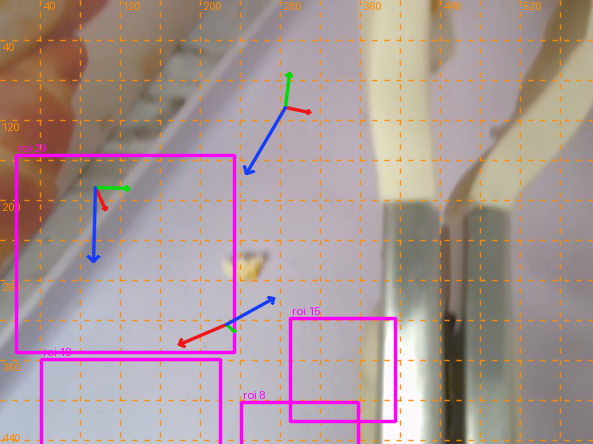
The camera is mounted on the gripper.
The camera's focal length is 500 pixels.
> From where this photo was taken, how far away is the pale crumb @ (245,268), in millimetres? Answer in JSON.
{"result_mm": 173}
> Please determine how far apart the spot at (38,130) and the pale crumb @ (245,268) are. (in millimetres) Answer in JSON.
{"result_mm": 65}
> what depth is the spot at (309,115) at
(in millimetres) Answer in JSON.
{"result_mm": 183}
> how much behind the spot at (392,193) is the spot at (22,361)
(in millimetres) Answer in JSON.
{"result_mm": 111}
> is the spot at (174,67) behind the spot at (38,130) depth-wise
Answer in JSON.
{"result": true}
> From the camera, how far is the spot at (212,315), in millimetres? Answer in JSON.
{"result_mm": 174}
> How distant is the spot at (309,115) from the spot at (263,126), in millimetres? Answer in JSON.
{"result_mm": 16}
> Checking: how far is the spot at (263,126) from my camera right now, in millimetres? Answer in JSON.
{"result_mm": 184}
